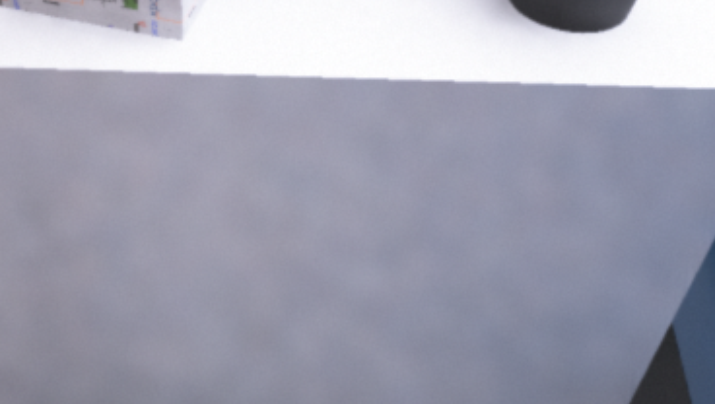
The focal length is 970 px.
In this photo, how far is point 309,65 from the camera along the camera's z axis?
449mm

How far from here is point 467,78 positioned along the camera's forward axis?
453 mm

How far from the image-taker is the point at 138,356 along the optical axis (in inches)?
23.19

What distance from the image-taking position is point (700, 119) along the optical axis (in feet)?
1.572

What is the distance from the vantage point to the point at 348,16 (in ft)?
1.576

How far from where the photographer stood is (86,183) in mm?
482

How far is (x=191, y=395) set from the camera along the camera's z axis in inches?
24.44

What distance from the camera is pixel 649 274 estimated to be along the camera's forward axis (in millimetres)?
558

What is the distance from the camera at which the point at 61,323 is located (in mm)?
562
